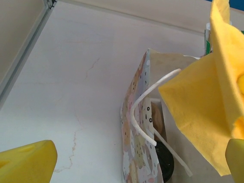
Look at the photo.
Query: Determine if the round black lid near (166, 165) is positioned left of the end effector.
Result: no
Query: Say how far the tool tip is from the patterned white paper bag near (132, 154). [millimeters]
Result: It's 232 mm.
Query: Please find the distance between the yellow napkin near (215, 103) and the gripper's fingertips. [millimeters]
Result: The fingertips are 121 mm from the yellow napkin near (215, 103).
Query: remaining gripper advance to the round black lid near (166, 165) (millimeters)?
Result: Around 179 mm forward.
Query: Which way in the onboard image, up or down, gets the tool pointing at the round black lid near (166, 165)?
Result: The gripper should go down.
